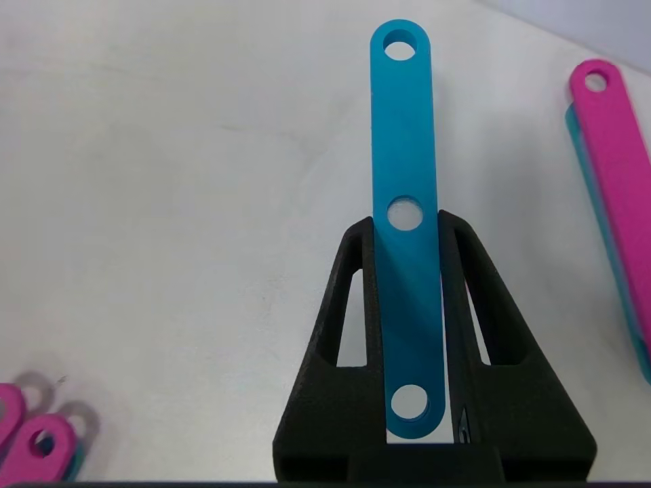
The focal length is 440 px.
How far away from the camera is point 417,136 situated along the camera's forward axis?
12.6 centimetres

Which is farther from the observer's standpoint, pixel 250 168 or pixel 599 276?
pixel 250 168

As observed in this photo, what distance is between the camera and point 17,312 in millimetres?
191

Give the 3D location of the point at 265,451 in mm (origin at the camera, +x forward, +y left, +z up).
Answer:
(163, 22, -76)

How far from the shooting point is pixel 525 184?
0.557ft

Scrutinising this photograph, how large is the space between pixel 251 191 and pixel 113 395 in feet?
0.312

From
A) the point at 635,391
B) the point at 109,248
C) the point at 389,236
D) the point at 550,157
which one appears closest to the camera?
the point at 389,236

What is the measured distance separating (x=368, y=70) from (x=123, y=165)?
0.371 feet

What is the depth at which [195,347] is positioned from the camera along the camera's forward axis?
0.176 meters

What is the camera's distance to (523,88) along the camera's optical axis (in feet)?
0.587

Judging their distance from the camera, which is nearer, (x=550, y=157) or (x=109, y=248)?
(x=550, y=157)

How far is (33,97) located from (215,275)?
122mm

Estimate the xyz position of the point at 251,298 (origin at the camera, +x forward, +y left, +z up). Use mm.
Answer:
(177, 28, -21)

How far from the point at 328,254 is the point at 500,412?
109mm

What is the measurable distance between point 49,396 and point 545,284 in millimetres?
196

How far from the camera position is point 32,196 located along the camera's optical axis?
0.202 m

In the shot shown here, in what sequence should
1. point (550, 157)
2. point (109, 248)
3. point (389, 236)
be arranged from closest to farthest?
1. point (389, 236)
2. point (550, 157)
3. point (109, 248)

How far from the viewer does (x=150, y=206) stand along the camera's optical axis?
0.192m

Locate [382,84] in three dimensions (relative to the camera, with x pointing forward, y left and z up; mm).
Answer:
(128, -17, 47)

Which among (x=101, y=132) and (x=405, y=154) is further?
(x=101, y=132)

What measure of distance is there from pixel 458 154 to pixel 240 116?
9.4 cm

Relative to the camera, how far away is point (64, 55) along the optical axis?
8.53 inches

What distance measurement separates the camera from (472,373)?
0.081 m
